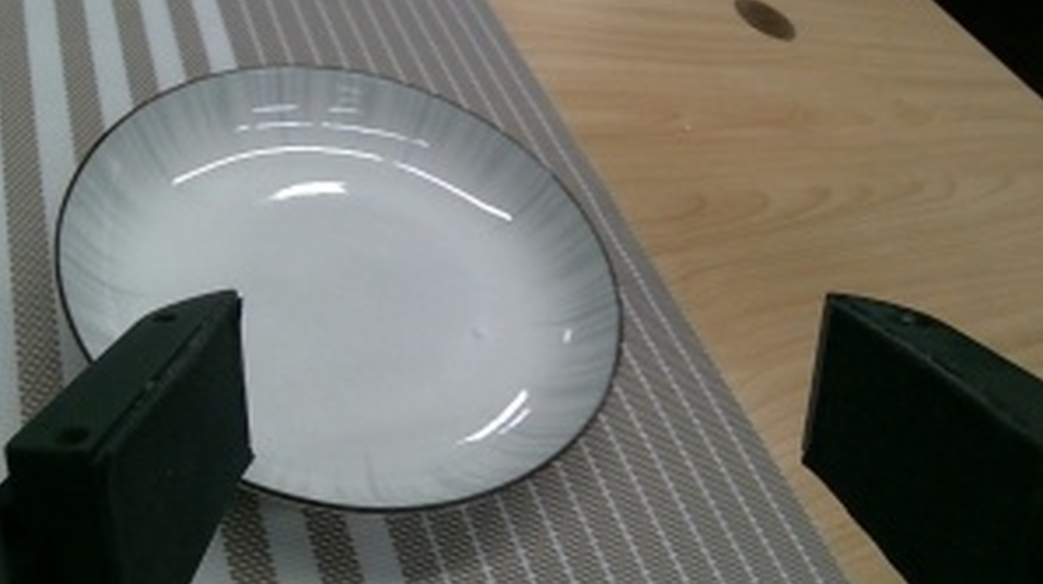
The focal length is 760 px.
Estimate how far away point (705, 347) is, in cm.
31.0
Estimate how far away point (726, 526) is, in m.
0.260
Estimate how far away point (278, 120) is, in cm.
28.3
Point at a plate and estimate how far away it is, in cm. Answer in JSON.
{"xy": [334, 278], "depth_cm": 27.0}
